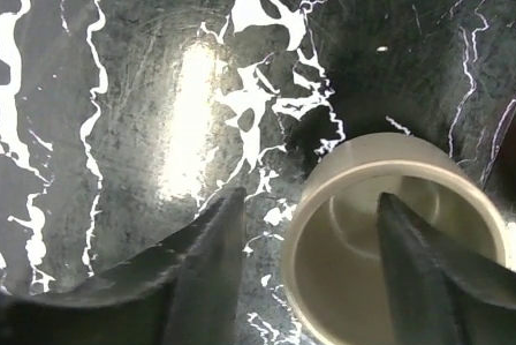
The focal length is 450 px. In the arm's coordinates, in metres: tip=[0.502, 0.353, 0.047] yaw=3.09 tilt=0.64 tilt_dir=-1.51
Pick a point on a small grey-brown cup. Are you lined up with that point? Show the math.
Small grey-brown cup: pixel (329, 259)
Where the gripper would land if it went straight down: (310, 202)
Offset right in the picture ≈ 0.006 m
Offset up in the picture ≈ -0.027 m
Picture right, in the arm's axes = (cos(yaw), sin(yaw)) = (cos(3.09), sin(3.09)) = (-0.999, 0.052)
Picture up, in the arm's axes = (-sin(yaw), cos(yaw)) = (-0.052, -0.999)
Move = offset right * picture right + offset up * picture up = 0.006 * (-0.999, 0.052) + (-0.027) * (-0.052, -0.999) = (-0.005, 0.027) m
New position = tip + move = (0.502, 0.353) + (-0.005, 0.027) = (0.497, 0.380) m
Distance to move = sqrt((-0.005)^2 + 0.027^2) = 0.027 m
Lined up (within 0.02 m)? 0.027 >= 0.02, so no
